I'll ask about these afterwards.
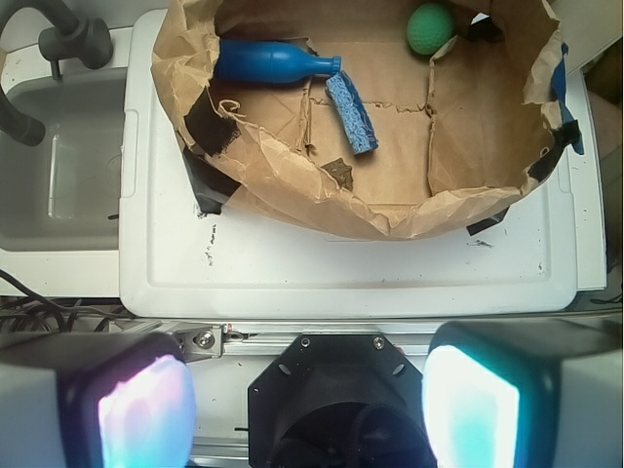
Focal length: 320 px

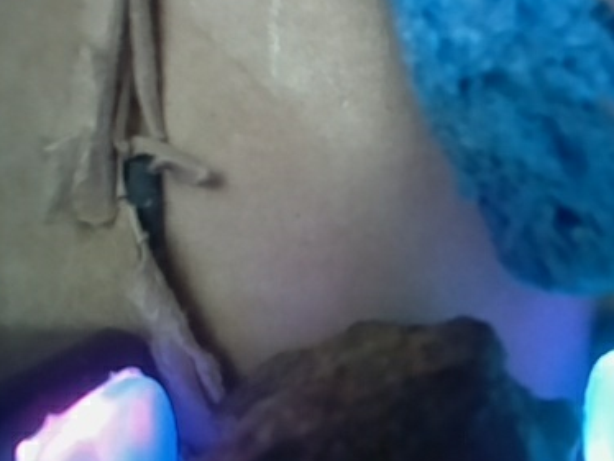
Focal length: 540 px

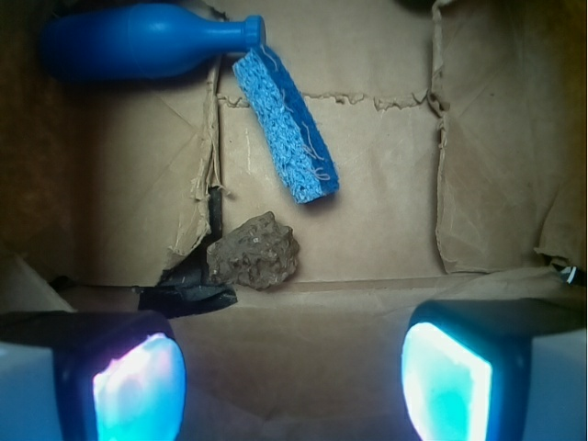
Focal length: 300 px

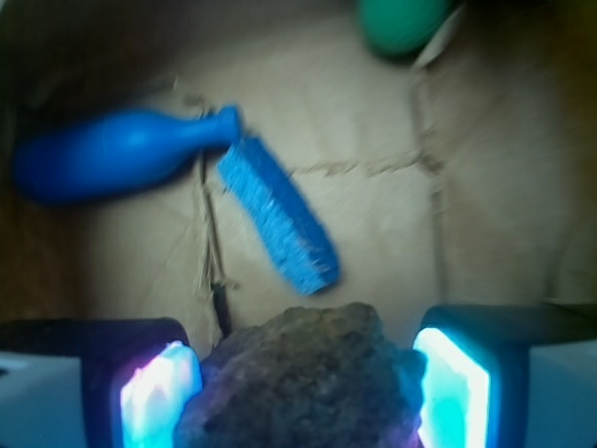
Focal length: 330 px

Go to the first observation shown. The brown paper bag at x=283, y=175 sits 17 cm from the camera.
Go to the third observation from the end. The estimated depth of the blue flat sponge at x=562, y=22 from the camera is 3 cm.
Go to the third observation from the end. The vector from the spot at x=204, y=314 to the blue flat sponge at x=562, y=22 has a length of 5 cm.
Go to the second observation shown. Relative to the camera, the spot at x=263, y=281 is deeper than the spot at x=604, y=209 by 3 cm.
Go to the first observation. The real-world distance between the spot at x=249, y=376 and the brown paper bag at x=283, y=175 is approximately 20 cm.
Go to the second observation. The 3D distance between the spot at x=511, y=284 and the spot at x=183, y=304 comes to 4 cm.
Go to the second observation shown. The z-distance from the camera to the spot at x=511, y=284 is 6 cm.
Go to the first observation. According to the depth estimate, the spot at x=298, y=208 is 18 cm from the camera.
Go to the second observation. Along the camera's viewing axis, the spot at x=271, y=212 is 6 cm out.
